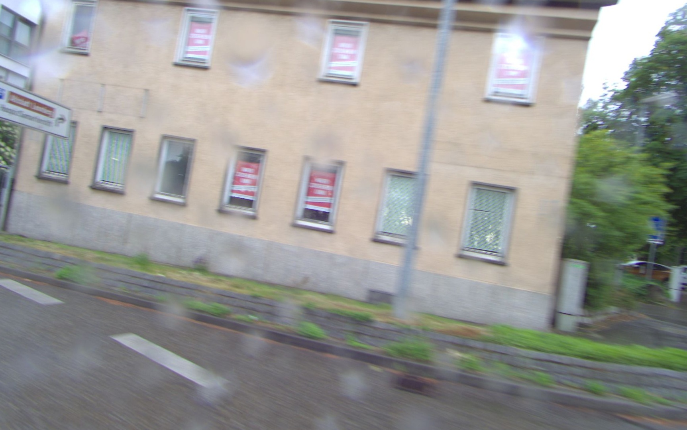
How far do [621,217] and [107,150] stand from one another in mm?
12754

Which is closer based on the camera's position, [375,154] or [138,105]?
[375,154]

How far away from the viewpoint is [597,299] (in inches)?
387

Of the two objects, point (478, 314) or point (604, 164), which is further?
point (604, 164)

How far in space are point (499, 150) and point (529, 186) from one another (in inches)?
35.5

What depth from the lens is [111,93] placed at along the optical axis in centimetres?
975

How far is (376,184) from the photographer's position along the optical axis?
8482 mm

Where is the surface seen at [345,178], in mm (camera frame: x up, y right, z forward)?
(766, 42, 8610)

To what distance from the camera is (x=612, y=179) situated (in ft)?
30.8

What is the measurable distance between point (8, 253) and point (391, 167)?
713 centimetres

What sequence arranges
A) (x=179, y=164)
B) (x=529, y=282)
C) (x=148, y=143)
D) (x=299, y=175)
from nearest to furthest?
(x=529, y=282)
(x=299, y=175)
(x=148, y=143)
(x=179, y=164)

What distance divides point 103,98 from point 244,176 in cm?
415

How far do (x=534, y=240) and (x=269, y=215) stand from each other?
5591 millimetres

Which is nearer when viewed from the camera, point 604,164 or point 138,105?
point 138,105

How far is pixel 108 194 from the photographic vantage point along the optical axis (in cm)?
962

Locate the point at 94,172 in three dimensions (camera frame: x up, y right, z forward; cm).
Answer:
(102, -619, 973)

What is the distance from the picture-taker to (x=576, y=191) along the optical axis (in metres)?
9.16

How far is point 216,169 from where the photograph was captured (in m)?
9.15

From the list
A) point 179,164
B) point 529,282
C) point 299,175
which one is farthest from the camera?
point 179,164

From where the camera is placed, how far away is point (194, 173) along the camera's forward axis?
365 inches

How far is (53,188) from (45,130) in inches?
61.8

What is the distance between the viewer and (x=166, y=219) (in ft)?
30.6

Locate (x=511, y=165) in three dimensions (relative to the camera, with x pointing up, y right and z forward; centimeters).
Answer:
(97, 340, 804)
